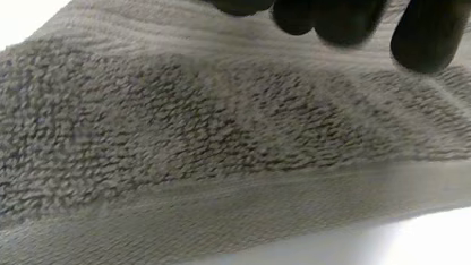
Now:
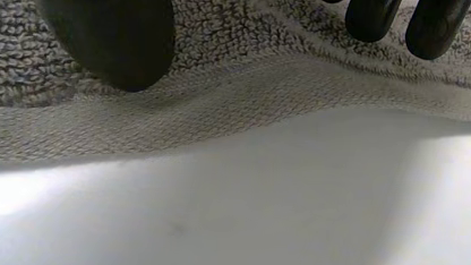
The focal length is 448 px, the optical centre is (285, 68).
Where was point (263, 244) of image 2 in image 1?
out of view
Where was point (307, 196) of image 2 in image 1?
out of view
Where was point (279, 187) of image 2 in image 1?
out of view
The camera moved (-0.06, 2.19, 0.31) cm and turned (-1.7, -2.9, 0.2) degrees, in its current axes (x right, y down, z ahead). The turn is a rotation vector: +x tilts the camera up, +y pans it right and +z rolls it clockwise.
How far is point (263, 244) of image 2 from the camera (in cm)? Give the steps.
Same point in image 1: out of view, so can't triangulate
Estimated depth ≈ 9.3 cm
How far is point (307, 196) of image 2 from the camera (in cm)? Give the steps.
Same point in image 1: out of view, so can't triangulate
Estimated depth ≈ 10.5 cm
